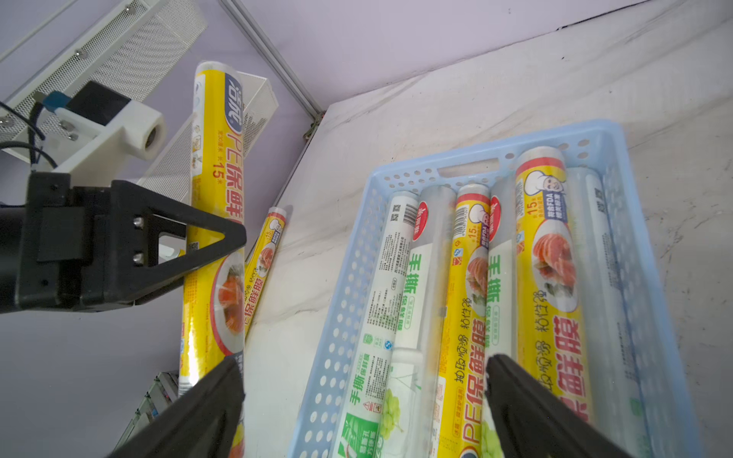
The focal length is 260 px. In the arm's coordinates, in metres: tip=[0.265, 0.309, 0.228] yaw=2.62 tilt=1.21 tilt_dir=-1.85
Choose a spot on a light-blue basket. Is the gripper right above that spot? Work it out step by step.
Light-blue basket: at (591, 142)
Spot straight below the gripper: (478, 413)
Error right in the picture: about 0.157 m
Error up in the picture: about 0.180 m
Picture right, in the arm's axes = (cos(yaw), sin(yaw)) = (cos(2.62), sin(2.62)) = (-0.867, 0.498)
Picture up, in the arm's axes = (-sin(yaw), cos(yaw)) = (-0.498, -0.867)
Move = error right * picture right + error up * picture up = 0.157 * (-0.867, 0.498) + 0.180 * (-0.498, -0.867) = (-0.226, -0.078) m
Target = tip + move = (0.265, 0.309) + (-0.226, -0.078) = (0.039, 0.231) m
Length of the move = sqrt((-0.226)^2 + (-0.078)^2) = 0.239 m
Lined up (within 0.02 m)? 0.239 >= 0.02, so no
